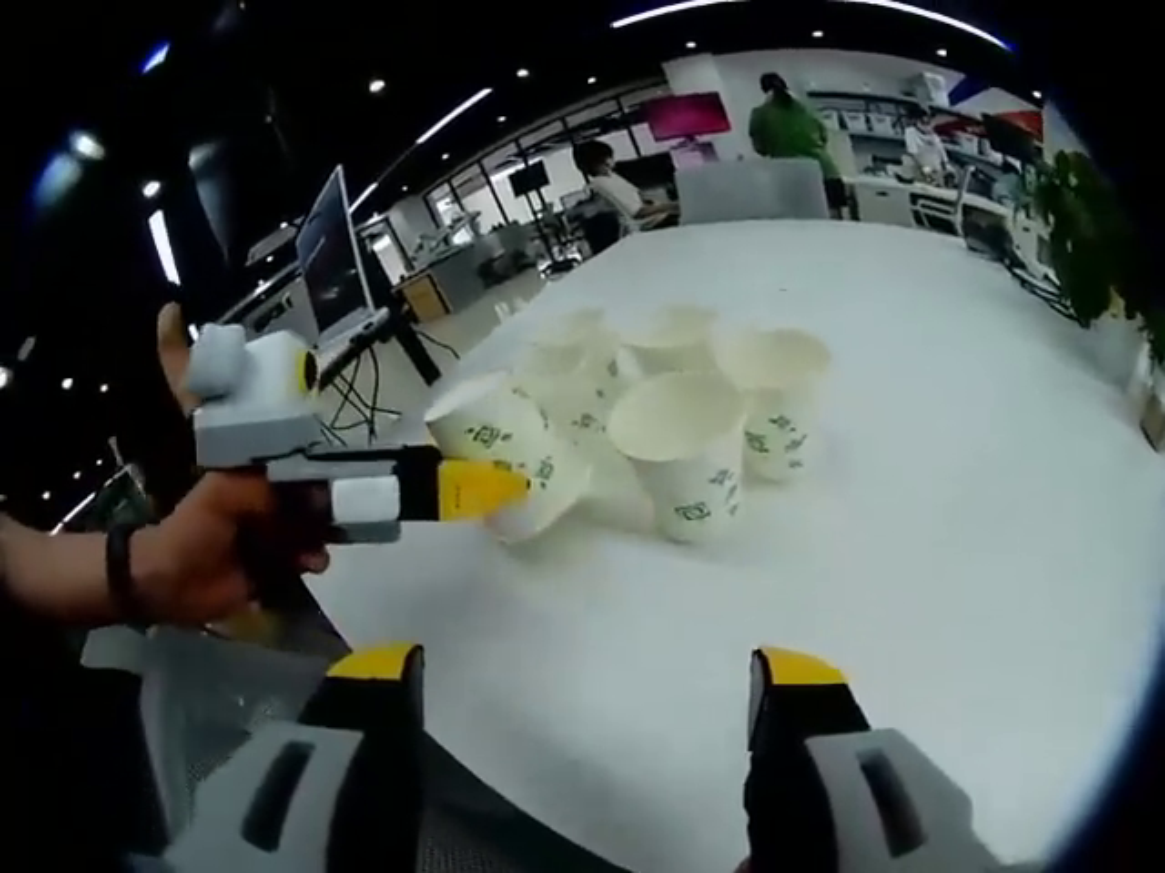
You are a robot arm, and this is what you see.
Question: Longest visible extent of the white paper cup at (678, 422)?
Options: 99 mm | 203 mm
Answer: 99 mm

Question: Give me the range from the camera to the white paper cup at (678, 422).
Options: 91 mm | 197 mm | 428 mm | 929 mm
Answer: 197 mm

